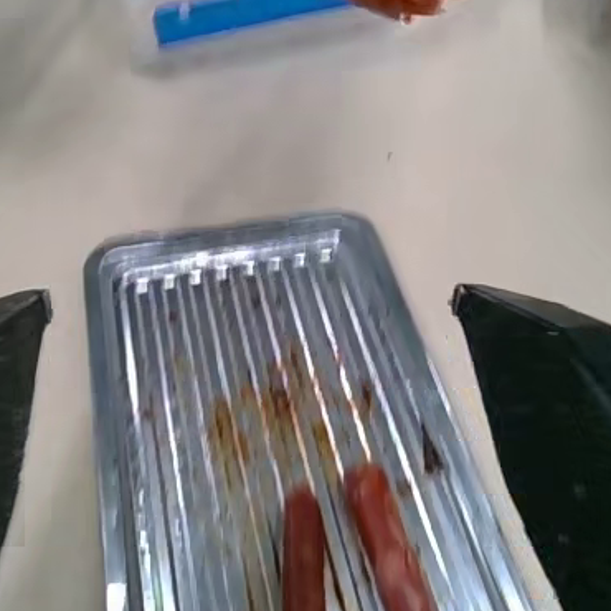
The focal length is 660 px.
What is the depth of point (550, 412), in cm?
7.4
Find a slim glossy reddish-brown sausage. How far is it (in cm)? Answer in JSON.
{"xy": [307, 549], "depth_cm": 21.9}
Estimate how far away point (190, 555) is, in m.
0.232
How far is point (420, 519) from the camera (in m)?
0.236
